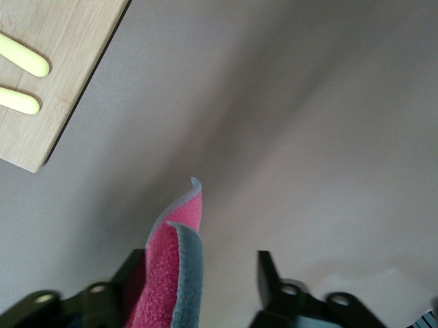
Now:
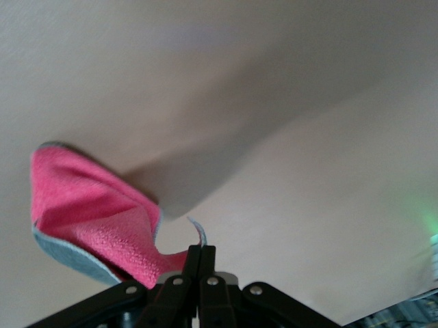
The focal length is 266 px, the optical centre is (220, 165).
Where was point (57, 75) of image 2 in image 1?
[156, 123]
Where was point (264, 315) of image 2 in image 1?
on the gripper
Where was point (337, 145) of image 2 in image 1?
[355, 116]
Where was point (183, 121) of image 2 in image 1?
[234, 130]
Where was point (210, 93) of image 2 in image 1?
[247, 106]
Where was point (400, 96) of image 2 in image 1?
[392, 65]
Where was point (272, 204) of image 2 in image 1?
[319, 177]
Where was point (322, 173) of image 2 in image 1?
[352, 141]
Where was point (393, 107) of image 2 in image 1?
[391, 74]
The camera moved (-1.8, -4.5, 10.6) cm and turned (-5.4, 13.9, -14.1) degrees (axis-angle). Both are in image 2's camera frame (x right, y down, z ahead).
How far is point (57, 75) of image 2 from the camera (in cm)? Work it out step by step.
Same point in image 1: (156, 123)
Lens distortion: small
Without the rotation = (156, 123) rotated by (5.4, -13.9, 14.1) degrees = (98, 67)
Parallax in x = 98 − 57 = 41 px
Pixels from centre = 98 − 220 = -122 px
Depth = (focal length × move right − pixels from centre × move ahead) / parallax = (266 × (-1.8) − (-122) × 10.6) / 41 = (-478.8 − (-1293.2)) / 41 = 814.4 / 41 = 19.9 cm
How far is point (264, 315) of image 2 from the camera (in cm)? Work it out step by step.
Same point in image 1: it moves with the camera, so can't triangulate
Depth ≈ 9.9 cm
